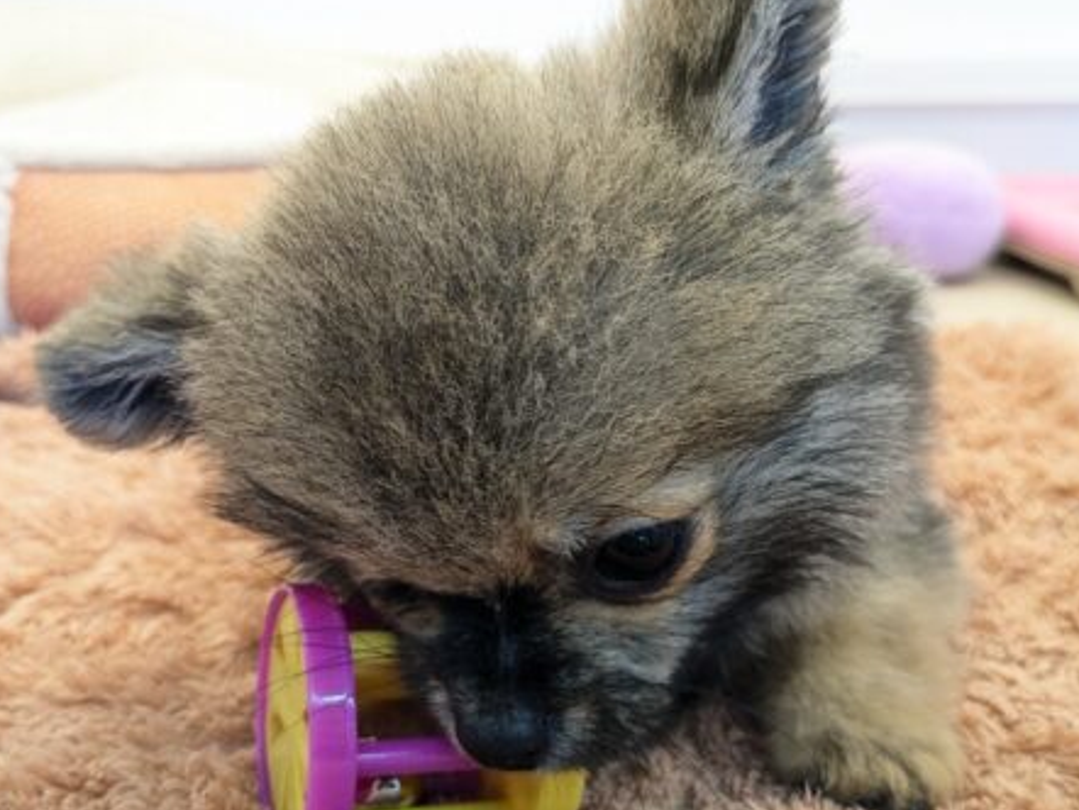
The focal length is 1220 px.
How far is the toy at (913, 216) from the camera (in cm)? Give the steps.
Opposite edges: (846, 189), (1002, 189)
Real size ≈ 10.9 cm
Size in pixels = 1002 − 846 = 156 px
Depth = focal length × real size ÷ size in pixels = 1220 × 10.9 ÷ 156 = 85.2 cm
